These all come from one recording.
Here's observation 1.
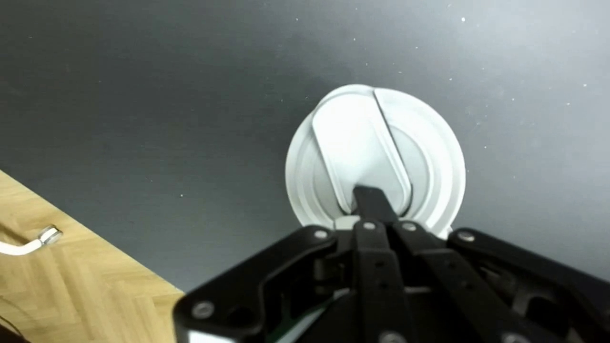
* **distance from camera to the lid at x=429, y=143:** 18.7 cm
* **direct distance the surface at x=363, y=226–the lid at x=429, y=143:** 8.2 cm
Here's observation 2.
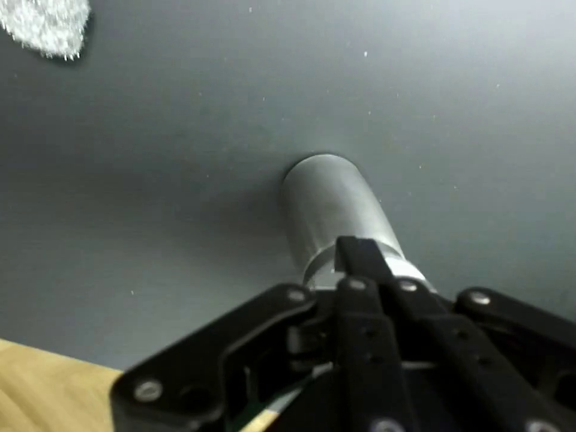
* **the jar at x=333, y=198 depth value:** 36.9 cm
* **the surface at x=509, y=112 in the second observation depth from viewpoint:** 47.9 cm
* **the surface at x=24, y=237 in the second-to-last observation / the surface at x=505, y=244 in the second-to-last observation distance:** 177.9 cm
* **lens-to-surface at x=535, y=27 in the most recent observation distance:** 44.7 cm
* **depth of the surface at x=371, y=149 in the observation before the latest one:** 18.1 cm
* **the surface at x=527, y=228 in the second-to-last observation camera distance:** 41.6 cm
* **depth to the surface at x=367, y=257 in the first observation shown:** 10.1 cm
